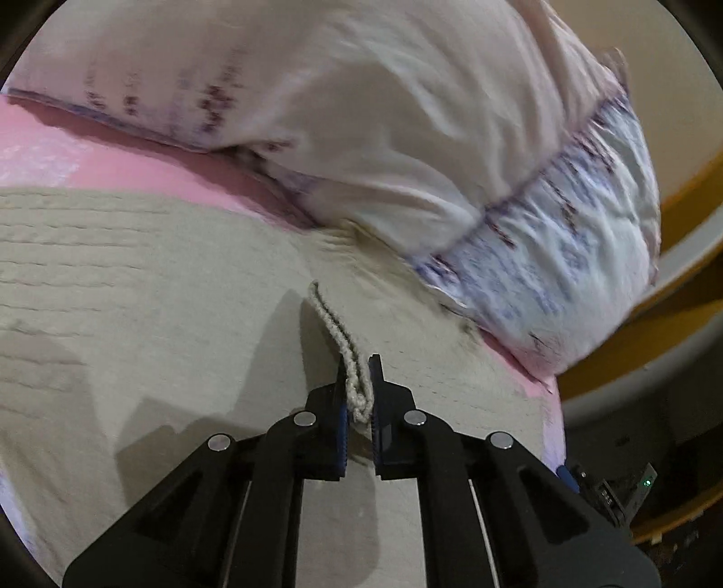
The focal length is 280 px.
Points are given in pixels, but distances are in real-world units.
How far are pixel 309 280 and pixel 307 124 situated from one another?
0.316 ft

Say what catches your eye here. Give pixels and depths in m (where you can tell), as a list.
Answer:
- folded sleeve cuff [337, 329]: 0.133 m
- beige cable-knit sweater [149, 289]

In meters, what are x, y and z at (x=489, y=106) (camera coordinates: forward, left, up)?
(0.131, -0.080, 0.117)

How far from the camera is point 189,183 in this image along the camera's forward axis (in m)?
0.146

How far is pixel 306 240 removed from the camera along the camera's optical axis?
0.186 metres

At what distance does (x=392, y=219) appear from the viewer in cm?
19.3

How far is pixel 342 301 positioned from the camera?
0.621ft

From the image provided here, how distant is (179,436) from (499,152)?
25.4 centimetres

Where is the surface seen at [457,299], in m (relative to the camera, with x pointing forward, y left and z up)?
(0.270, -0.098, -0.005)

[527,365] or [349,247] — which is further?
[527,365]

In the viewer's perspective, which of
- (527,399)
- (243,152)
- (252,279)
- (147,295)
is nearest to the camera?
(147,295)

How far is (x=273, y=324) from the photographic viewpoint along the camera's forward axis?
0.147 m

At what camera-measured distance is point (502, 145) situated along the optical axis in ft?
0.526

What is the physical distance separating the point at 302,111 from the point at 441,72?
3.13 inches

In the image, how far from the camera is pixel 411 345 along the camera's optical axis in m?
0.221

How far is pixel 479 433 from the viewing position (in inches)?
9.08

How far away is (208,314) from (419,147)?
0.153 metres

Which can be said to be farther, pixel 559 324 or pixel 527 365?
pixel 527 365
